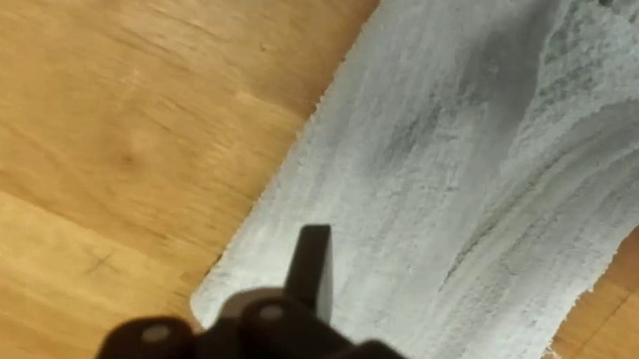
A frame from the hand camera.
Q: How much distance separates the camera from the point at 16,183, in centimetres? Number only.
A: 23.8
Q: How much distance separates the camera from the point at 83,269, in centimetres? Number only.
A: 25.4
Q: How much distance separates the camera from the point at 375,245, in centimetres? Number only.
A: 21.5
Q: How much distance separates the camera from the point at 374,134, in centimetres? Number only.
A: 19.8
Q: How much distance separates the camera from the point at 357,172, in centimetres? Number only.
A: 20.4
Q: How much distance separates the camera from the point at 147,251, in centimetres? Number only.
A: 24.8
